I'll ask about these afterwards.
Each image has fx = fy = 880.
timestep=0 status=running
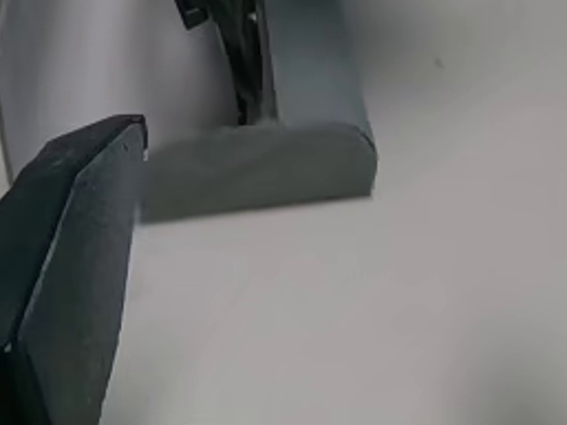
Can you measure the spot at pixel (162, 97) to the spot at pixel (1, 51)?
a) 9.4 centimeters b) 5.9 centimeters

b

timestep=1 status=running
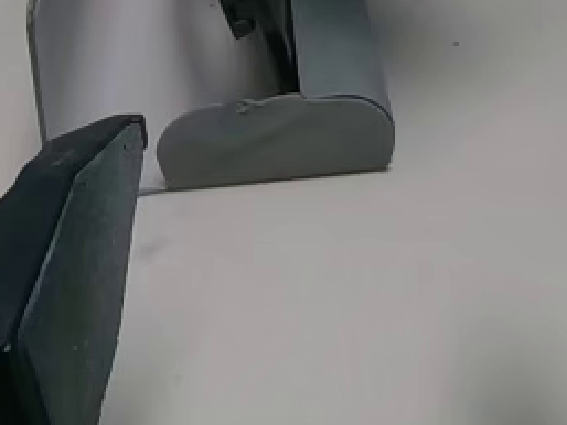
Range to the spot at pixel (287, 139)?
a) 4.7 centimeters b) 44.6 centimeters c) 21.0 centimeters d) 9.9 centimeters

c

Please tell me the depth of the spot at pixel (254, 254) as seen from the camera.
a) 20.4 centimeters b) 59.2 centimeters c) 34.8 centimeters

a

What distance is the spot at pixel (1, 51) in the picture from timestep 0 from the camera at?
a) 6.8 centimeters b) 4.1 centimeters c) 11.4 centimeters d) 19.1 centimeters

d

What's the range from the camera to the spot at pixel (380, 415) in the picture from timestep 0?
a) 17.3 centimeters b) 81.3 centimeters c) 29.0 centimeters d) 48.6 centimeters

a

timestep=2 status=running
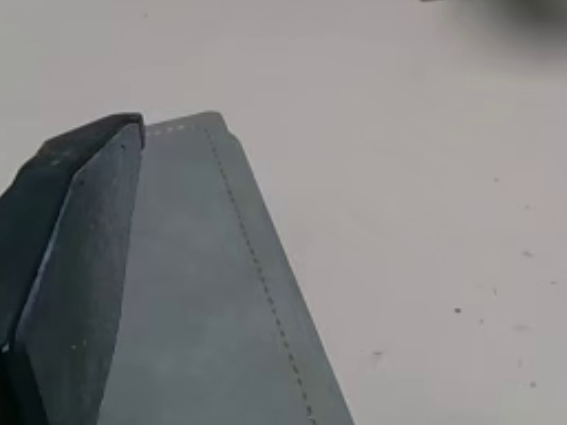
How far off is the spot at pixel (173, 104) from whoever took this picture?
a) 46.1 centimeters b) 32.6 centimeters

b

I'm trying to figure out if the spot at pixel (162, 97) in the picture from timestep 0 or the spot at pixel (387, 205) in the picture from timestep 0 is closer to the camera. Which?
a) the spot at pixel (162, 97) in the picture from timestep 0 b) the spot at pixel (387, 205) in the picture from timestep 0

b

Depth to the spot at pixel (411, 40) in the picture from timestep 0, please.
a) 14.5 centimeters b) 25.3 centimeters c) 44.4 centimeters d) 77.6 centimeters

b

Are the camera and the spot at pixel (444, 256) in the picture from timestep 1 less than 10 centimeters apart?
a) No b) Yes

a

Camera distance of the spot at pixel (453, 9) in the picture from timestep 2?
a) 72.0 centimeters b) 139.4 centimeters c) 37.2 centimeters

c

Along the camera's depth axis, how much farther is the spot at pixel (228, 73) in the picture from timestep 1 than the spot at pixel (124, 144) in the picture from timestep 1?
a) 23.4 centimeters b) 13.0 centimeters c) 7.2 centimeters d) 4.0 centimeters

b

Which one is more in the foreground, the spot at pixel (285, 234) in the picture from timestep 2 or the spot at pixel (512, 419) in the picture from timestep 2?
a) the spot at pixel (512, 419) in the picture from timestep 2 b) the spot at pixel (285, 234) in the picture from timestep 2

a

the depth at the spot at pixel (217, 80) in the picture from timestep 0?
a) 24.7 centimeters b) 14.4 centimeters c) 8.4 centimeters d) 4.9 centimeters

a

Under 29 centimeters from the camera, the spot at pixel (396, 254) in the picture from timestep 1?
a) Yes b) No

a

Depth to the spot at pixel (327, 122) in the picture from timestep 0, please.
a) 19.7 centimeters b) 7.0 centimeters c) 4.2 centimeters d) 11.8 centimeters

a

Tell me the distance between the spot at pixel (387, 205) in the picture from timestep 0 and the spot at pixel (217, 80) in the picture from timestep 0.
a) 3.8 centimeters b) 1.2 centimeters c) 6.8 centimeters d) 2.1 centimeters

c

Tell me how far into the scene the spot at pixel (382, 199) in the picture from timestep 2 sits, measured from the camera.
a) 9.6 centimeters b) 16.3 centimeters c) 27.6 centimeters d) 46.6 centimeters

c

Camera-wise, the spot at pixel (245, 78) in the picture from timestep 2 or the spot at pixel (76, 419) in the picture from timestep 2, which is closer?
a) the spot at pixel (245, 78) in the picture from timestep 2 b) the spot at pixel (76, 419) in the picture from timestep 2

b

